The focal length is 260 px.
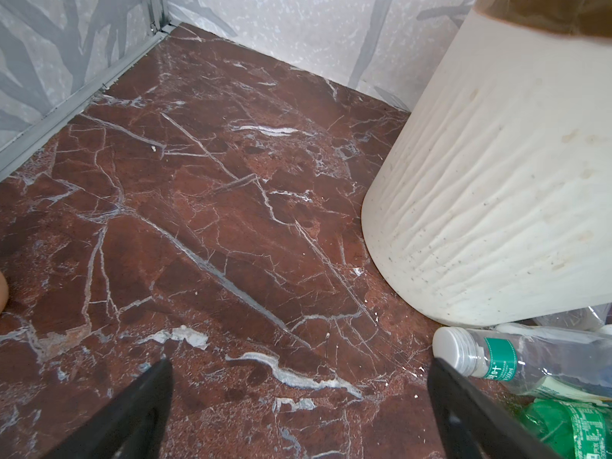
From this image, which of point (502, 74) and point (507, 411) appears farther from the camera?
point (507, 411)

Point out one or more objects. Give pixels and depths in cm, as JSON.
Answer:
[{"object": "bin", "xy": [509, 179], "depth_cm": 16.2}, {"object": "white cap", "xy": [453, 350], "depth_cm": 24.4}]

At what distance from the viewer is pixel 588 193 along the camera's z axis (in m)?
0.139

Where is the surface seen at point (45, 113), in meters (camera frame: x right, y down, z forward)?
(-0.361, -0.151, 0.345)

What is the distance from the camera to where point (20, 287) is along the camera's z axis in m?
0.204

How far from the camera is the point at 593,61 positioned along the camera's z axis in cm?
11.9

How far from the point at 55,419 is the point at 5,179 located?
8.57 inches

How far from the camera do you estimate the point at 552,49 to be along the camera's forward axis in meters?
0.129

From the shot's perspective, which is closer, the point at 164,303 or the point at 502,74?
the point at 502,74

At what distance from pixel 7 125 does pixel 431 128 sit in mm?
478

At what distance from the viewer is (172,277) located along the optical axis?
0.241 meters

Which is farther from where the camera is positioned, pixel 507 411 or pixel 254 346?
pixel 507 411

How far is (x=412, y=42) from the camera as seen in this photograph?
1.496 feet

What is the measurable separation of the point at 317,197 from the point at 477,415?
0.285 m

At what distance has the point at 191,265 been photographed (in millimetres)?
251

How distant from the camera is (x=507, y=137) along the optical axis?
156 mm

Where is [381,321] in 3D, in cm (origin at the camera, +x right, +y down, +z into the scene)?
(8.0, 9.2, 27.7)

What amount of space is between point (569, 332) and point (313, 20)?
541 millimetres
